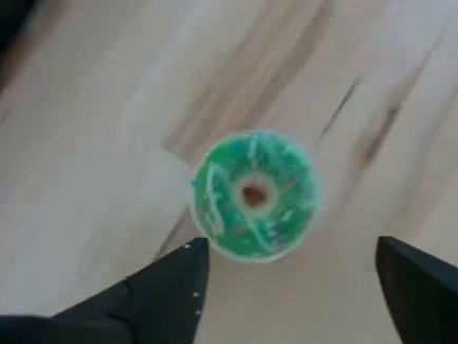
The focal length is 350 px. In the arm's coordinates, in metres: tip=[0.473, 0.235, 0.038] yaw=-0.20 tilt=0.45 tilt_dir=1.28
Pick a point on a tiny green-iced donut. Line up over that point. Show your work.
Tiny green-iced donut: pixel (253, 195)
Spot straight below the gripper: (290, 251)
Gap right in the image: about -0.013 m
Gap up in the image: about 0.020 m
Image right, in the arm's axes = (cos(yaw), sin(yaw)) = (cos(-0.20), sin(-0.20)) = (0.980, -0.199)
Image up, in the arm's axes = (-sin(yaw), cos(yaw)) = (0.199, 0.980)
Move = gap right * image right + gap up * image up = -0.013 * (0.980, -0.199) + 0.020 * (0.199, 0.980) = (-0.009, 0.022) m
Goal = tip + move = (0.473, 0.235) + (-0.009, 0.022) = (0.464, 0.257) m
Length of the move = sqrt((-0.009)^2 + 0.022^2) = 0.024 m
Lined up before the move (within 0.02 m)? 0.024 >= 0.02, so no
